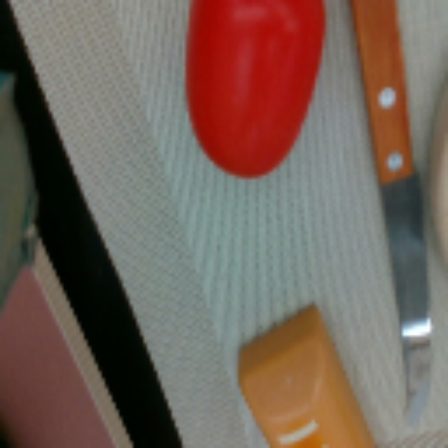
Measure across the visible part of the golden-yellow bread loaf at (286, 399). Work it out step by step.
Physical size ≈ 5.1 cm
Edge pixels: (252, 415), (345, 375)
Apparent size = √((345 - 252)² + (415 - 375)²) = 101 px
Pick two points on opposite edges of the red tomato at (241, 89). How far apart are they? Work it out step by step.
Physical size ≈ 4.8 cm
Edge pixels: (187, 89), (313, 89)
Apparent size = 313 - 187 = 126 px
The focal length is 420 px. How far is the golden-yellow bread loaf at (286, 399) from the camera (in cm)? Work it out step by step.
Distance = focal length × physical size / apparent size = 420 × 5.1 / 101 = 21.2 cm
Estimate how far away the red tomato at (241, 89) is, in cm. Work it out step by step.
Distance = focal length × physical size / apparent size = 420 × 4.8 / 126 = 16.0 cm
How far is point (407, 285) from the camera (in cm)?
21.8
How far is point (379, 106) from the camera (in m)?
0.181
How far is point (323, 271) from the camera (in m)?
0.219
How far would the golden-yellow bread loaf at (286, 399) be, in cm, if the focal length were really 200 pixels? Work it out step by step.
Distance = focal length × physical size / apparent size = 200 × 5.1 / 101 = 10.1 cm
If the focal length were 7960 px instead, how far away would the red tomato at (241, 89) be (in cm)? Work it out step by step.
Distance = focal length × physical size / apparent size = 7960 × 4.8 / 126 = 303.2 cm
